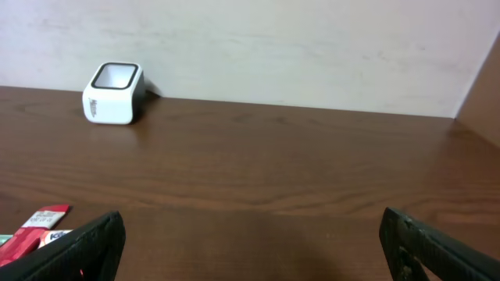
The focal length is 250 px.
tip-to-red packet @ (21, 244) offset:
Left 22.3 cm, then down 12.5 cm, then forward 10.8 cm
